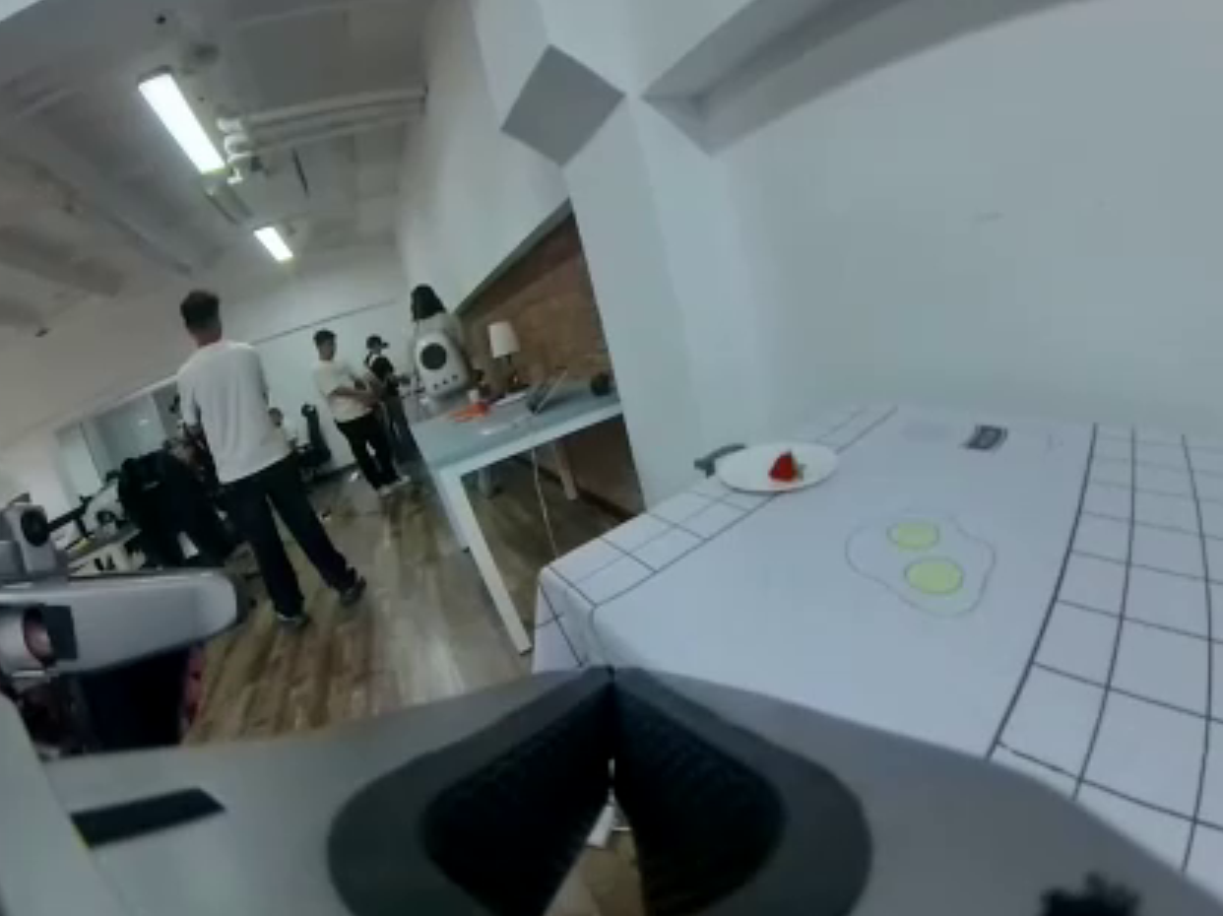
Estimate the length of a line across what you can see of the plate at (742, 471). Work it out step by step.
Physical size: about 15.5 cm
Opposite edges: (716, 466), (834, 466)
Apparent size = 834 - 716 = 118 px
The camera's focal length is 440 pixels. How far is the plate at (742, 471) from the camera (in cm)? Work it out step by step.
Distance = focal length * physical size / apparent size = 440 * 15.5 / 118 = 57.8 cm
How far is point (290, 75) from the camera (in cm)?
199.4
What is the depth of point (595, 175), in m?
1.100
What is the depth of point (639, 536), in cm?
50.2
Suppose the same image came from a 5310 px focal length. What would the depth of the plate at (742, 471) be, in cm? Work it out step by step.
Distance = focal length * physical size / apparent size = 5310 * 15.5 / 118 = 697.5 cm
